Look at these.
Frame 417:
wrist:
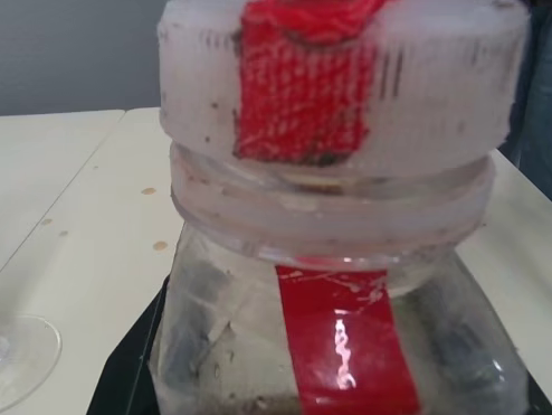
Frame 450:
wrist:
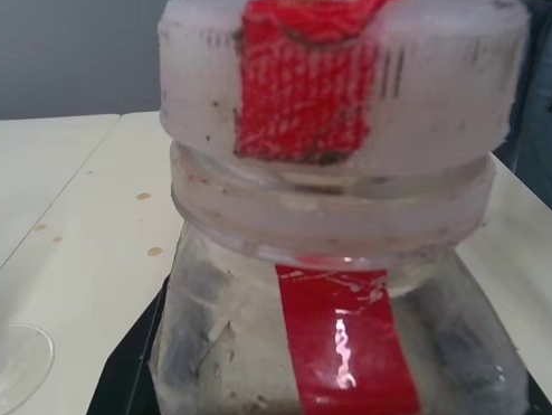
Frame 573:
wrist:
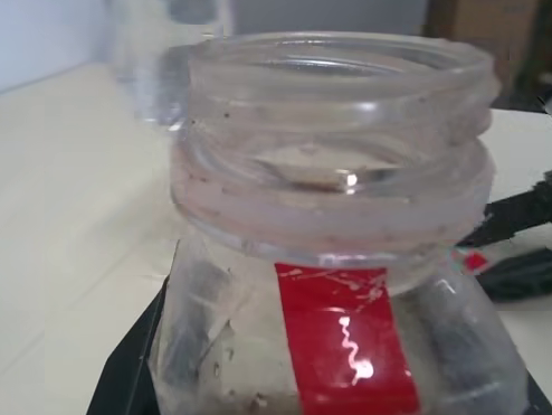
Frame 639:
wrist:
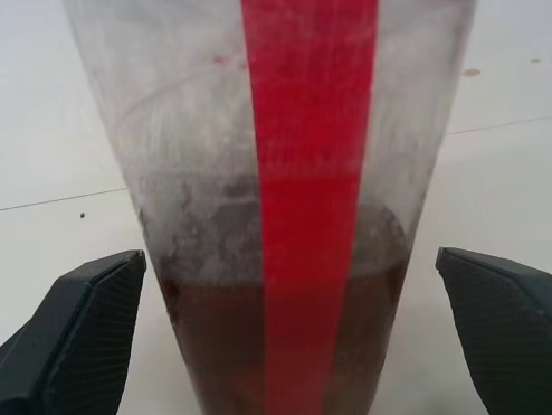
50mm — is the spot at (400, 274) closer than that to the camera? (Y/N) N.
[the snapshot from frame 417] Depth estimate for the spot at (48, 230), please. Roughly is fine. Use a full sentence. The range from the camera to the spot at (48, 230) is 334mm.
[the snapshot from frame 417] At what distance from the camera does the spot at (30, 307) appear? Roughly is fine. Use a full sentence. Seen from the camera, the spot at (30, 307) lies at a depth of 261mm.
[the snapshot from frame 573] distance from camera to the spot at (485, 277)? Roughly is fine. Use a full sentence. The spot at (485, 277) is at a depth of 243mm.
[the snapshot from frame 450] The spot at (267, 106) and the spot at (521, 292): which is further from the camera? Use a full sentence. Depth comparison of the spot at (267, 106) and the spot at (521, 292): the farther is the spot at (521, 292).
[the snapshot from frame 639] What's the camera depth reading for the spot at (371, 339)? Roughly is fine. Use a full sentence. Relative to the camera, the spot at (371, 339) sits at a depth of 88mm.
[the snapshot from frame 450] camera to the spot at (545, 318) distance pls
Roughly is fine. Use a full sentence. From the lens, the spot at (545, 318) is about 249mm away.
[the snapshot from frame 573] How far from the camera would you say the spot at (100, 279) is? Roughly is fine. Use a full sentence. The camera sees the spot at (100, 279) at a depth of 270mm.
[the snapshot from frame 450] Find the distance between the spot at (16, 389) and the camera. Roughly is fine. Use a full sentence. The spot at (16, 389) lies at roughly 210mm from the camera.
